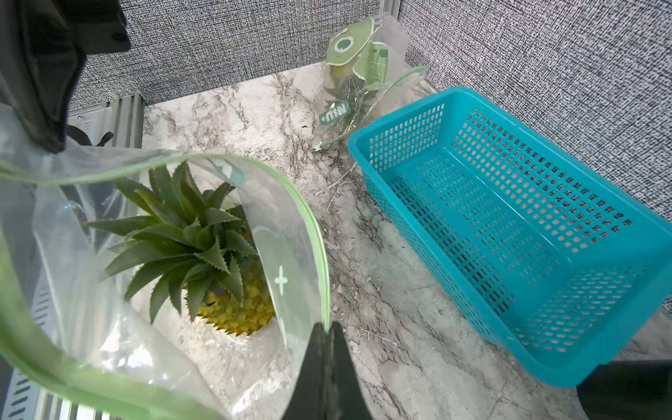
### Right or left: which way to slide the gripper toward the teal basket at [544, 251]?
Right.

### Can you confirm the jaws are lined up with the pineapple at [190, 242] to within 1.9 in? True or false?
False.

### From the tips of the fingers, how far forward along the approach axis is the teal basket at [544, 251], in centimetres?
24.2 cm.

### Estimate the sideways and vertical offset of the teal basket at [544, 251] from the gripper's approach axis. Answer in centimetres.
Right: 34.3 cm / down: 14.1 cm.

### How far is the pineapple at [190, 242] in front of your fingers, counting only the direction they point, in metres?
0.071 m.

